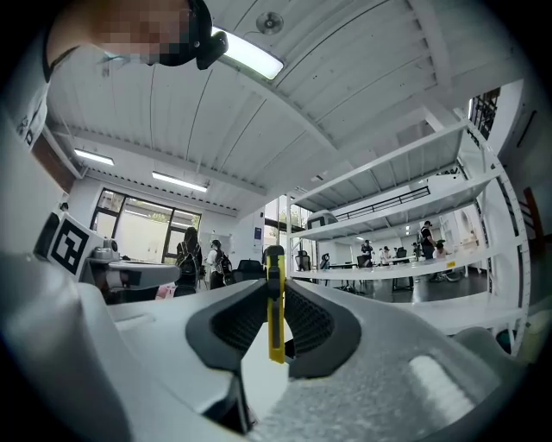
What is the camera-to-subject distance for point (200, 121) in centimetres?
145.4

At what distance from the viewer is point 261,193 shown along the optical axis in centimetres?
305.2

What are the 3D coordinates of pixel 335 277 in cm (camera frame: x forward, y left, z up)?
(93.3, -47.0, -48.6)

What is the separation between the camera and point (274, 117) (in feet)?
4.887

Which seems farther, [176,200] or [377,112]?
[176,200]

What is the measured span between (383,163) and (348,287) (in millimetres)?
2928

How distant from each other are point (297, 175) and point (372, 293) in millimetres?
2953

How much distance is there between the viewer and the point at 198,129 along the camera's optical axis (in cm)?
156.7

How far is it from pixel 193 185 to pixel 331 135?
2.618 meters

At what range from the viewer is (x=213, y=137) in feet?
5.719

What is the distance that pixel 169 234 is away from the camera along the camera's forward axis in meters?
3.320

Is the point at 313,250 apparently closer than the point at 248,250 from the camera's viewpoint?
No

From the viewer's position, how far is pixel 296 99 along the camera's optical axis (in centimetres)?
124.6

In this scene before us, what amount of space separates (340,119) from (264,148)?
1.228 meters

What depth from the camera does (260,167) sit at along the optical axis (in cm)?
242.1

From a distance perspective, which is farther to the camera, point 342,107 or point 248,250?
point 248,250

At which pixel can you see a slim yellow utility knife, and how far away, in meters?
(273, 302), 0.096 meters

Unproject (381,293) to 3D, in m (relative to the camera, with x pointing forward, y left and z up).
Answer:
(2.032, -2.165, -1.602)
